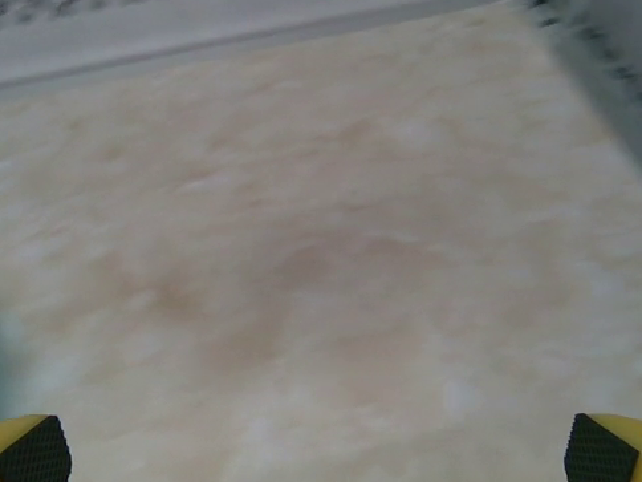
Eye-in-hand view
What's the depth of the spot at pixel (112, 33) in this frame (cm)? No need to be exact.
45 cm
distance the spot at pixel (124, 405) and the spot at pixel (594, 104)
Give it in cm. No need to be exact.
41 cm
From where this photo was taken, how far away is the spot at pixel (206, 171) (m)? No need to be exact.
0.39 m
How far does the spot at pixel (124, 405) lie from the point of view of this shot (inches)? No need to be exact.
12 in
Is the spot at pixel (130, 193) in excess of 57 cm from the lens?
no
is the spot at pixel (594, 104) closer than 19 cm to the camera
no
